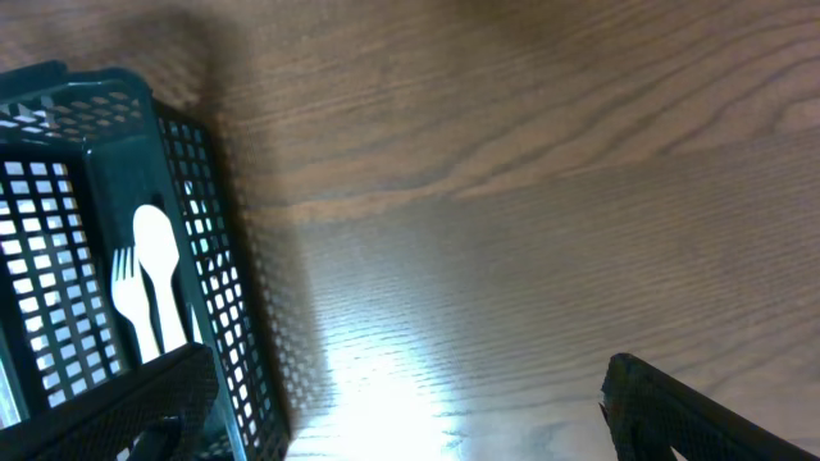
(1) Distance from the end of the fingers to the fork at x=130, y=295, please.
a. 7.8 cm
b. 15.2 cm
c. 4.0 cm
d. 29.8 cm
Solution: d. 29.8 cm
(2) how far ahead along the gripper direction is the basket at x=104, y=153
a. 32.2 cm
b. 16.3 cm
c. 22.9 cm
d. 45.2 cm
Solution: c. 22.9 cm
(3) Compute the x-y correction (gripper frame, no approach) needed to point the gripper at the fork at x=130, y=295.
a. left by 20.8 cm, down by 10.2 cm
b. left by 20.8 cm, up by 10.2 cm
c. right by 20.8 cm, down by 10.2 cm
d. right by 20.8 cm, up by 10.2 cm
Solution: a. left by 20.8 cm, down by 10.2 cm
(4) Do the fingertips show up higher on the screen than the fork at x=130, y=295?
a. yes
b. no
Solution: b. no
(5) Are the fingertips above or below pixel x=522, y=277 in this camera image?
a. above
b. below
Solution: b. below
